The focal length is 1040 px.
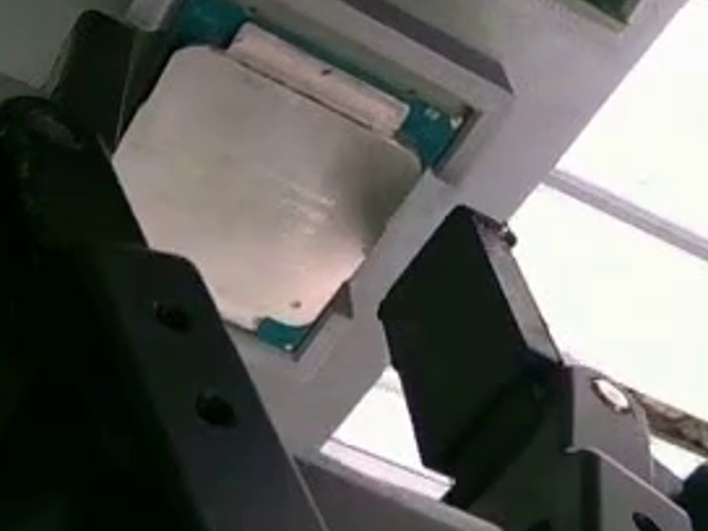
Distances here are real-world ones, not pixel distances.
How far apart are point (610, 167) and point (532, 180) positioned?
0.056 ft

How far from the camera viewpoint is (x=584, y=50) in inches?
6.47

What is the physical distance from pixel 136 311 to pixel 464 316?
2.58 inches

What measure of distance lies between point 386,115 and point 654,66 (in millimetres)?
49

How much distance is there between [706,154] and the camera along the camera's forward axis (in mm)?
186

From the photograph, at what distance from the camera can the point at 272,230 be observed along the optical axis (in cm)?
16.4

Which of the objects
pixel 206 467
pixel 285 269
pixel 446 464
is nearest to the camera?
pixel 206 467

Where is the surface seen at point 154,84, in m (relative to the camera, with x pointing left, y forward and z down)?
(0.029, 0.149, -0.027)

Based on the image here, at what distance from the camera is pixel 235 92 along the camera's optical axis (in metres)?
0.15

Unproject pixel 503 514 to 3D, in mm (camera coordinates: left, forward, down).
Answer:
(-15, 113, 26)

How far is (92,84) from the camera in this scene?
5.02 inches

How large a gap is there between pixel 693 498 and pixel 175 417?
6.8 centimetres

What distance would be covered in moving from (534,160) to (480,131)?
0.76 inches

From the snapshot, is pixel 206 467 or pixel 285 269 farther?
pixel 285 269

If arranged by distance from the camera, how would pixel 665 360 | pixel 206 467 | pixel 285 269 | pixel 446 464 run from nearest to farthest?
pixel 206 467
pixel 446 464
pixel 285 269
pixel 665 360

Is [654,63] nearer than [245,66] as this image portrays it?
No

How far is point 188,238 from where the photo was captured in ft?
0.54

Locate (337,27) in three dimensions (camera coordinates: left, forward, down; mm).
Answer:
(3, 150, -35)

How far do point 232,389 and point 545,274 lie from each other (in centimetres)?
12.1

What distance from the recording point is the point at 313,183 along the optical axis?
159 mm

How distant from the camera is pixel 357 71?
0.505 feet

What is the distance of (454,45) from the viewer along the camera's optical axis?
0.521 ft
